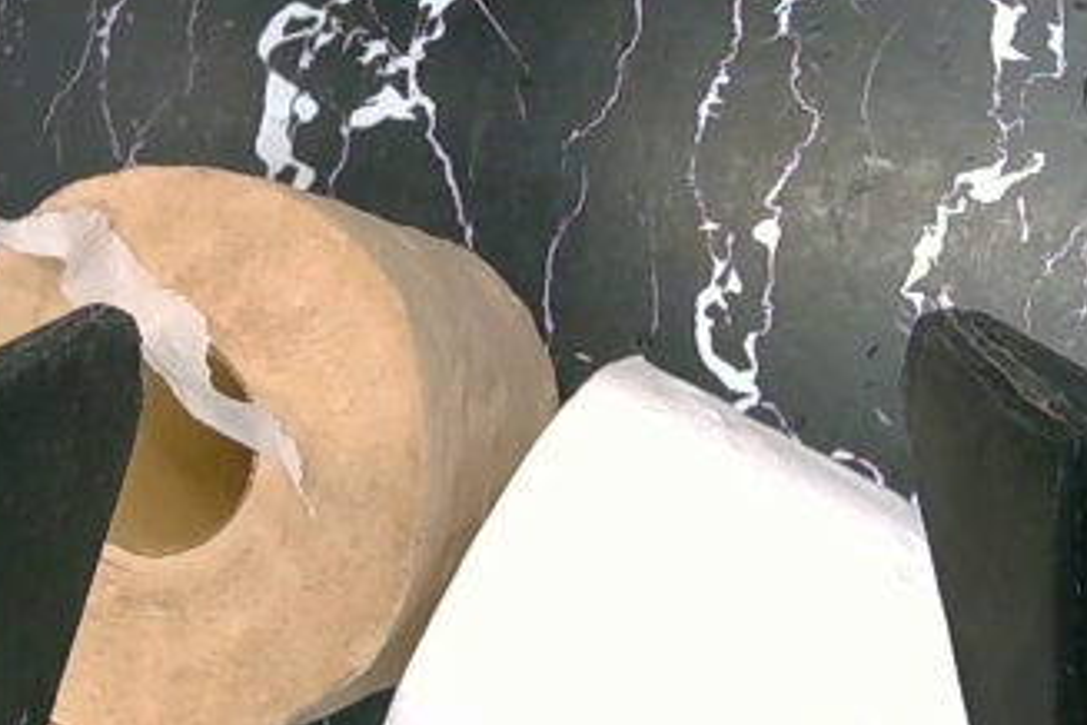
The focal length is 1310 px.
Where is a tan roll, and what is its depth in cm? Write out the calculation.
Pixel: (250, 613)
Edge pixels: (297, 195), (304, 724)
Size in the image = √((304 - 297)² + (724 - 195)²) = 529 px
Physical size ≈ 9.7 cm
Depth = focal length × physical size / size in the image = 1310 × 9.7 / 529 = 24.0 cm
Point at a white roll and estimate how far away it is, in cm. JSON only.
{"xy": [679, 713], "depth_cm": 22.3}
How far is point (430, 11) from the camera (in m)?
0.37
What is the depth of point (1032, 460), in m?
0.11
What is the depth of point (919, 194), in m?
0.33
